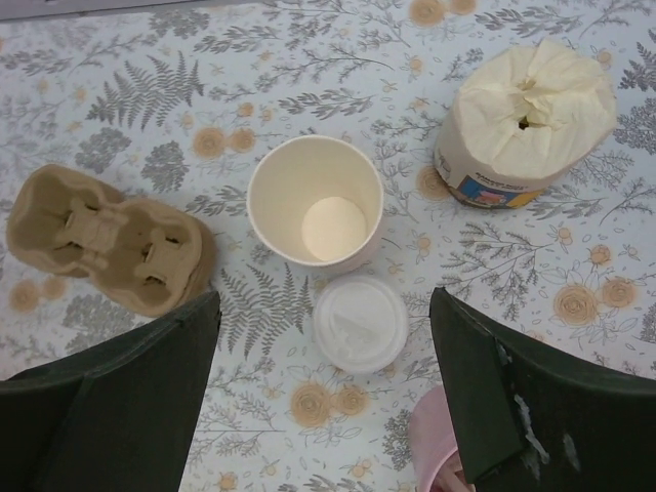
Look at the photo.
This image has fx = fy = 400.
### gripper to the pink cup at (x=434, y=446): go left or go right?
right

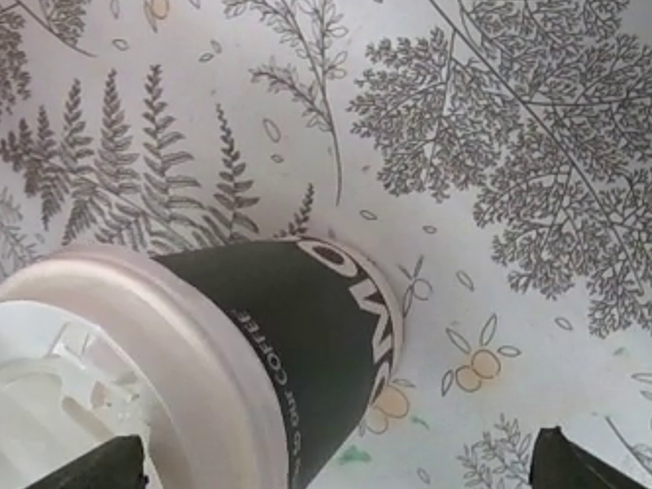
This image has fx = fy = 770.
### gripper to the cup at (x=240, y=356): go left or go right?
left

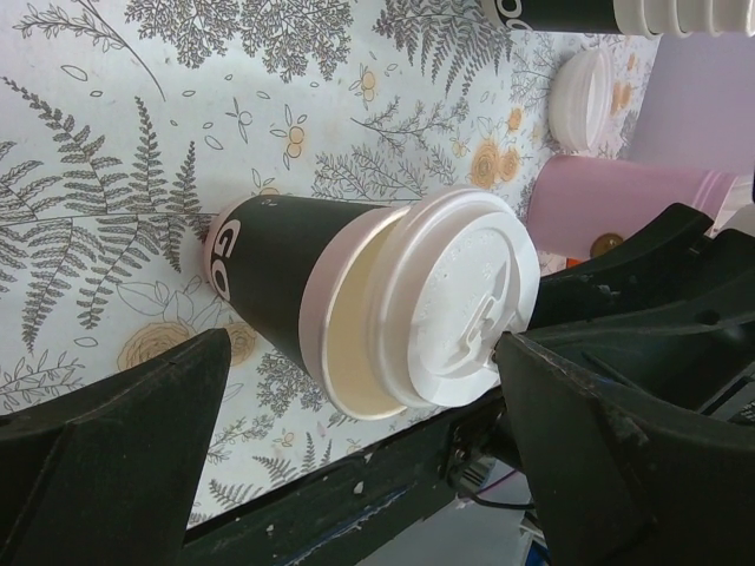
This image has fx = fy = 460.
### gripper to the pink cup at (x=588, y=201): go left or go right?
right

